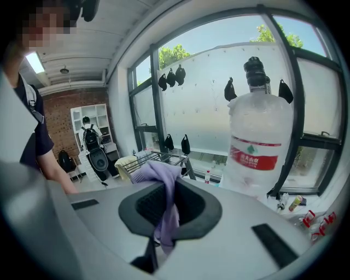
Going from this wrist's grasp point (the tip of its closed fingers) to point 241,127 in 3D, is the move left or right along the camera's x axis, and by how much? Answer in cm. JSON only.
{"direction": "right", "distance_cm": 24.3}

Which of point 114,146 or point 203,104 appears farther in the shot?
point 114,146

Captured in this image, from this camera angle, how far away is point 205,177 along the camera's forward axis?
0.937 meters

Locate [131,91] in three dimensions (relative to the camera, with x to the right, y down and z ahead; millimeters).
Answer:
(-976, -1063, 1649)

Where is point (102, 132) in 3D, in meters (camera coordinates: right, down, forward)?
(-2.106, -0.143, 1.977)

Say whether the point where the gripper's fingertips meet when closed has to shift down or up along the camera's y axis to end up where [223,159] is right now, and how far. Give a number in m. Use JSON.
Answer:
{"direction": "down", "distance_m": 0.222}

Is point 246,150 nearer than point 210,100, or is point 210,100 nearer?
point 246,150

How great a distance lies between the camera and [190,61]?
0.800m

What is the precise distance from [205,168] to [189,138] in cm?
51.5

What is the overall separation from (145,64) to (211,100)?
1528mm

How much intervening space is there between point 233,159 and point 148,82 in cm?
156.3

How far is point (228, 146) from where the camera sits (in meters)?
0.834

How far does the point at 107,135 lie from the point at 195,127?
8.243 ft

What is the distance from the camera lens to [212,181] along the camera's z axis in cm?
96.3

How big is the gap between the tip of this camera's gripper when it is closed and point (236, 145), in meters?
0.301

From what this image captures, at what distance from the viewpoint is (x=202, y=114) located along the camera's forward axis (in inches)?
36.60

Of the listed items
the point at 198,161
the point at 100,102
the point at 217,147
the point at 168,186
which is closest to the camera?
the point at 168,186

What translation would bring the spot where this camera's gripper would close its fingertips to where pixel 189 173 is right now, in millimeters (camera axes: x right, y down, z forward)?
(148, 265, 590)

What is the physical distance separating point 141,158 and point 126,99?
151.7 centimetres

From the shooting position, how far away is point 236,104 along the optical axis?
0.244 meters

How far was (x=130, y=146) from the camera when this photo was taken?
190.4cm

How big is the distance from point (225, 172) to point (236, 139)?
0.165 meters

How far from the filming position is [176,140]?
128.8 centimetres

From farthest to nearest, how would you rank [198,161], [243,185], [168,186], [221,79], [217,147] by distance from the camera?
[198,161] > [217,147] > [221,79] > [243,185] > [168,186]

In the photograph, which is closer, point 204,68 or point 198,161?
point 204,68

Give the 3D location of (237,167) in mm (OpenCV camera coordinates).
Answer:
(254, 118, 270)

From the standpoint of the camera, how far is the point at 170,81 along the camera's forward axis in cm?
103.4
